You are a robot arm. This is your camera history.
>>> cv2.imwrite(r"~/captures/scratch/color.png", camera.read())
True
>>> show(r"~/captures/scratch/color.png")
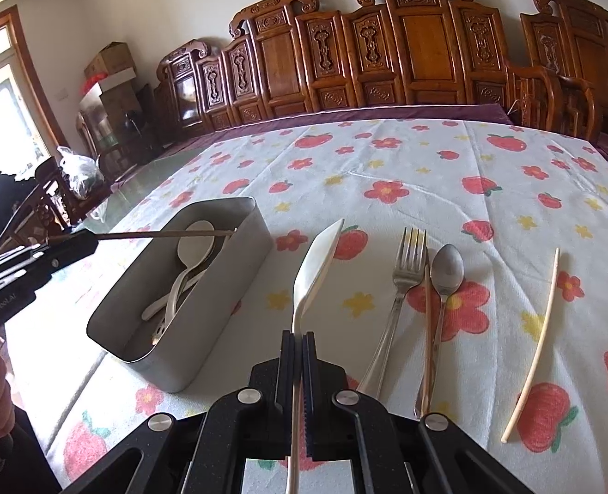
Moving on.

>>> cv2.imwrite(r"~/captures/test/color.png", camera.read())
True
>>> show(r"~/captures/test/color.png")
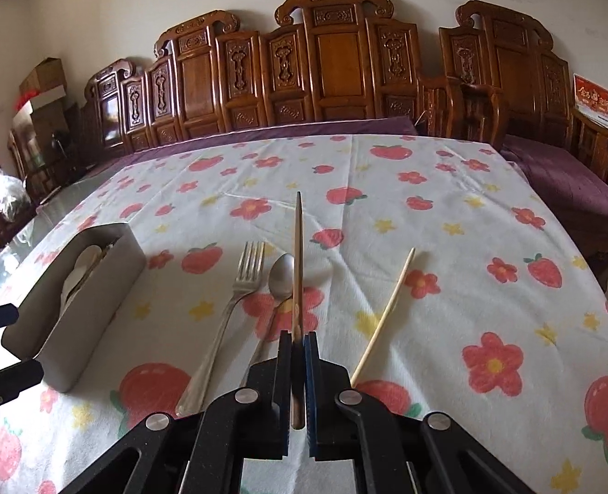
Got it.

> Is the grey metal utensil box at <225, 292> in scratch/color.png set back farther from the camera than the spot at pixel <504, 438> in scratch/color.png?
Yes
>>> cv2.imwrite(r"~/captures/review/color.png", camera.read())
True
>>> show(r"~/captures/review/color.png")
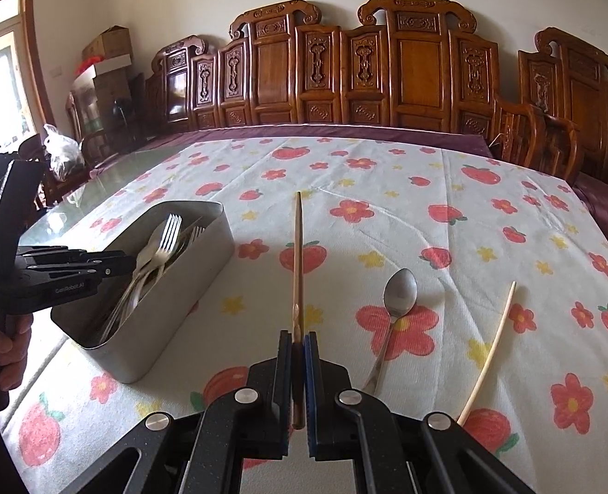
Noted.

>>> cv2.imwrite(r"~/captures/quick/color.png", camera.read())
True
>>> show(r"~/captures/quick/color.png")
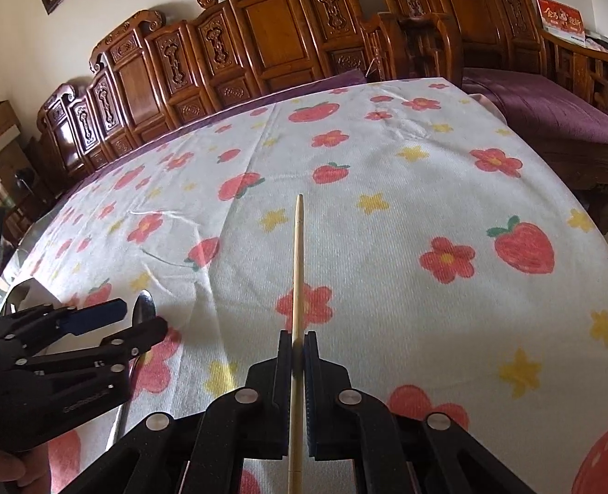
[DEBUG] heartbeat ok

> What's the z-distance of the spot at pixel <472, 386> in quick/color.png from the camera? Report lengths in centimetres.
Roughly 10.7 cm.
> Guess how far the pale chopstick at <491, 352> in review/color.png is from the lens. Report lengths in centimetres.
17.7 cm, roughly.
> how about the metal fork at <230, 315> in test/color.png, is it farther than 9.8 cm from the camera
Yes
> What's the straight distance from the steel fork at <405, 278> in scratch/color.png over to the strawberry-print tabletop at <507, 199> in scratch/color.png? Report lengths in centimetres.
About 18.4 cm apart.
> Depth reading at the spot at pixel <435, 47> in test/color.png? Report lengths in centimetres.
Looks like 92.1 cm.
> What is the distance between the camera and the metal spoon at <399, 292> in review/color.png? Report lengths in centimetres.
It's 23.4 cm away.
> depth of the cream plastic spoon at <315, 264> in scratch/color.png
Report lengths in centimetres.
13.6 cm, roughly.
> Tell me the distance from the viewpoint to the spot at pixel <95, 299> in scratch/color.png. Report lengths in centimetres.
Somewhere near 34.3 cm.
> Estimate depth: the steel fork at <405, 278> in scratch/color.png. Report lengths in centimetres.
Roughly 23.0 cm from the viewpoint.
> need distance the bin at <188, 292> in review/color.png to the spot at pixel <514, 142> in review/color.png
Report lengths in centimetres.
It's about 92.2 cm.
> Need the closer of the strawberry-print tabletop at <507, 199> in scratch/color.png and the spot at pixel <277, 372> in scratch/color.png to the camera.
the spot at pixel <277, 372> in scratch/color.png
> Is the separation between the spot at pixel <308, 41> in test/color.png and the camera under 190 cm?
Yes
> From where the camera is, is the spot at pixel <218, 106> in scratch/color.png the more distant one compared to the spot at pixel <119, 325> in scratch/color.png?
Yes
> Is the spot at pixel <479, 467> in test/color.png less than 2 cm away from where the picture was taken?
No
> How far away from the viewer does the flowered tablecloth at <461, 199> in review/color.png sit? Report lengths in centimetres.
It's roughly 36.8 cm from the lens.
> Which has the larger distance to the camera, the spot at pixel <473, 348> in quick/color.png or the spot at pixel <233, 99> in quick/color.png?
That would be the spot at pixel <233, 99> in quick/color.png.
